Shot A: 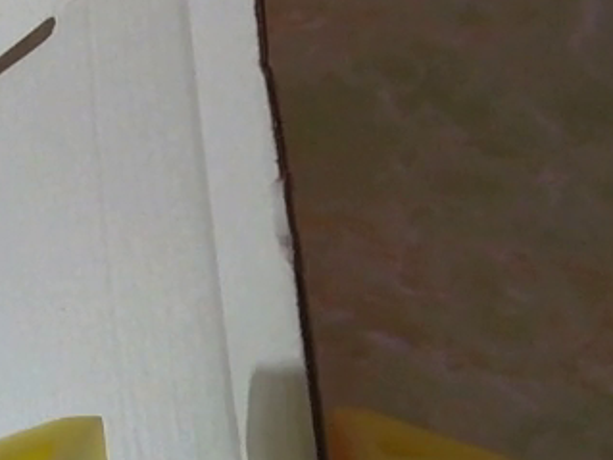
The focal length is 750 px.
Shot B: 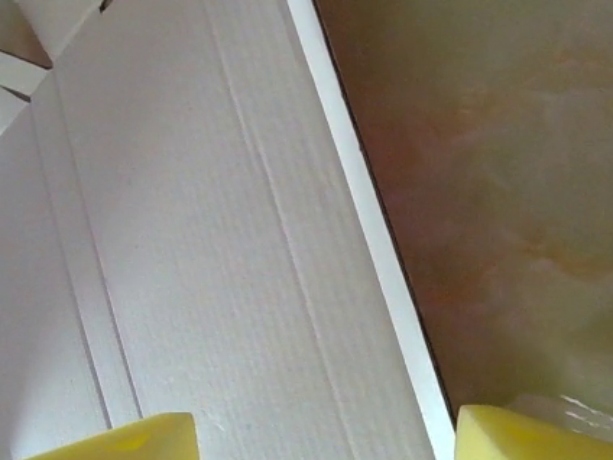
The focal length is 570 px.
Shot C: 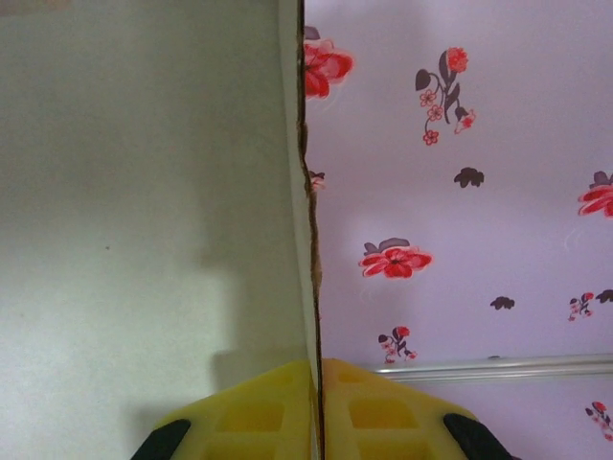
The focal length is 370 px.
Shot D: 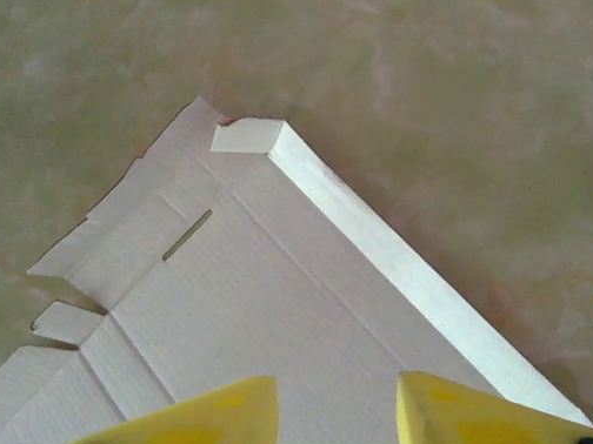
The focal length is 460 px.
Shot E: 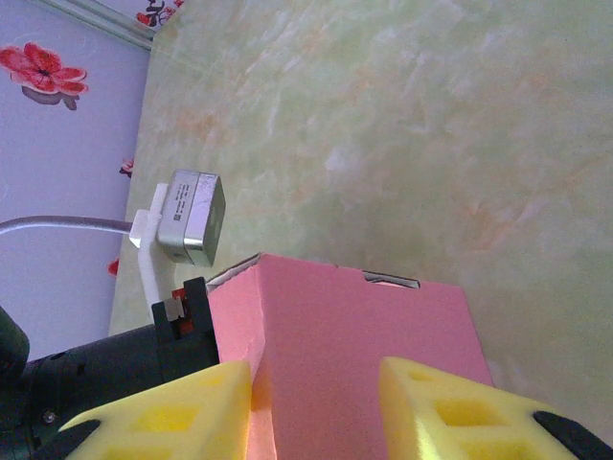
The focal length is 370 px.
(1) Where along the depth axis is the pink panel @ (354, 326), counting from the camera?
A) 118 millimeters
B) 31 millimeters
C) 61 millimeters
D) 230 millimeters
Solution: A
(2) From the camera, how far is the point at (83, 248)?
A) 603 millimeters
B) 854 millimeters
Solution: A
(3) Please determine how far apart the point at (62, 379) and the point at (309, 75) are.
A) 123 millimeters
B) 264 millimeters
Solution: B
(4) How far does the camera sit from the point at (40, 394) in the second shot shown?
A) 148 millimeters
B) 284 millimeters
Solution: B
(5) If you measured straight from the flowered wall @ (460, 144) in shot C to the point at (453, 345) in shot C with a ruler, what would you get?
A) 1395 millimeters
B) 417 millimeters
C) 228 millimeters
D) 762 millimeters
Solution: B
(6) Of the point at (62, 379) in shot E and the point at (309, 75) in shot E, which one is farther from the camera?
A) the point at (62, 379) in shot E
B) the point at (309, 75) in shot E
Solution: B
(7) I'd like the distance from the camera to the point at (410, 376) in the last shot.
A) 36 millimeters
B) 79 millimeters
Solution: B
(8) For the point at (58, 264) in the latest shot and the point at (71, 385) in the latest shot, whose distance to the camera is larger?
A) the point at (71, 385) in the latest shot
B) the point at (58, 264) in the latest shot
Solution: B
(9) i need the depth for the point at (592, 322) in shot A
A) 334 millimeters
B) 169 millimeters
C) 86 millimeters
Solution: A
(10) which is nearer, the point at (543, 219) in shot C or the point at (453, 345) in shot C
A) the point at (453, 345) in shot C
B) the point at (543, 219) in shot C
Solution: B
